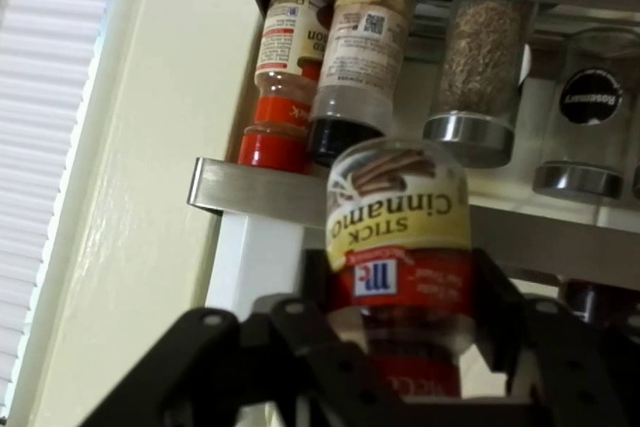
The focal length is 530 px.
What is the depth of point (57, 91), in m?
0.465
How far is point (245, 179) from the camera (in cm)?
25.9
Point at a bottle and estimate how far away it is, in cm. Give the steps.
Pixel: (373, 9)
Edge pixels: (322, 69), (396, 83)
Apparent size = sqrt((396 - 322)^2 + (83 - 69)^2) = 75 px
Real size: about 3.9 cm
Depth = focal length * real size / apparent size = 530 * 3.9 / 75 = 27.6 cm
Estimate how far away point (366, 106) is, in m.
0.273
